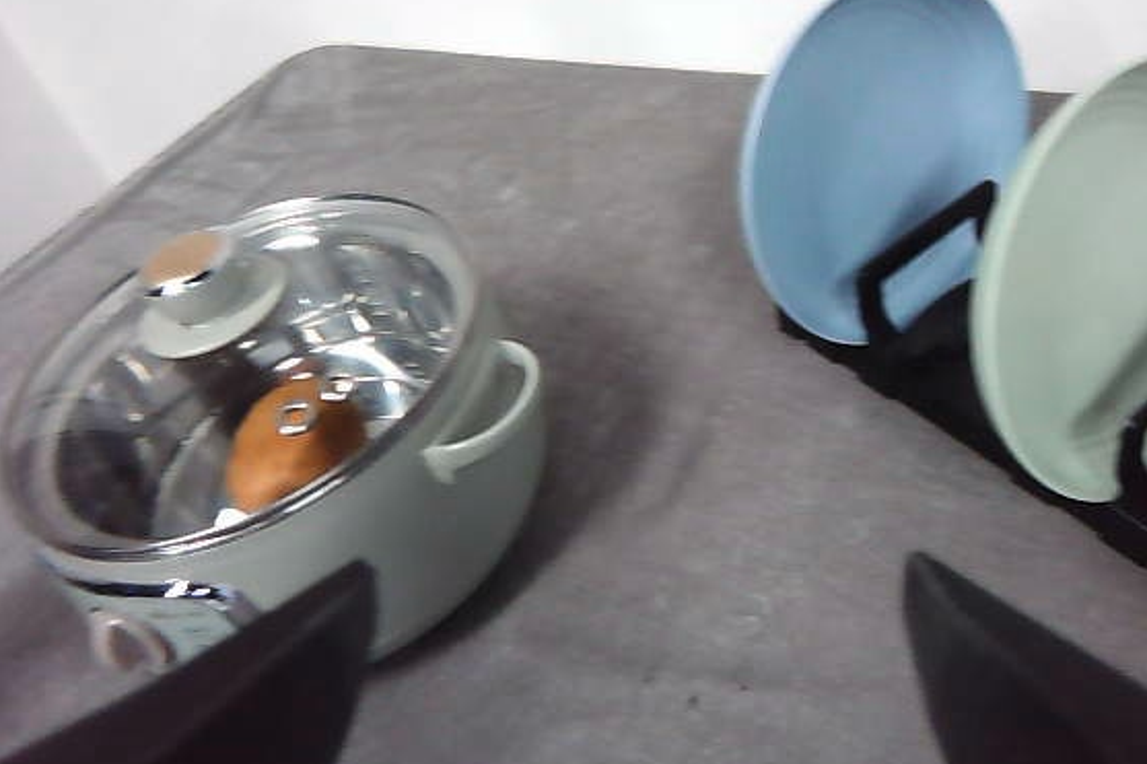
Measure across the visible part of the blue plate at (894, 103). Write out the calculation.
Physical size ≈ 19.7 cm
Edge pixels: (759, 273), (989, 4)
Apparent size = √((989 - 759)² + (273 - 4)²) = 354 px
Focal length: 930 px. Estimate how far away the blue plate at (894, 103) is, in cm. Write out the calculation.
Distance = focal length · physical size / apparent size = 930 · 19.7 / 354 = 51.8 cm
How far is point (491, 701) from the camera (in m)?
0.451
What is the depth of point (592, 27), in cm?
88.3
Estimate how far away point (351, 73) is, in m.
1.009
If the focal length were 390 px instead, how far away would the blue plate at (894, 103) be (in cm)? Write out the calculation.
Distance = focal length · physical size / apparent size = 390 · 19.7 / 354 = 21.7 cm
